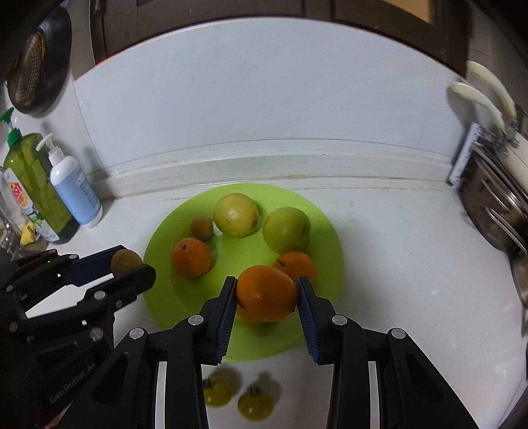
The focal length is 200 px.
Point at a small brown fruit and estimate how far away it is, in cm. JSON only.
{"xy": [201, 228], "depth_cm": 22.3}
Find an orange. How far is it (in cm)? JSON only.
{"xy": [266, 293], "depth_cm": 10.0}
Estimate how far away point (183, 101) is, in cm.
22.4
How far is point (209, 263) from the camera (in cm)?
20.0
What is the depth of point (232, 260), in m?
0.22
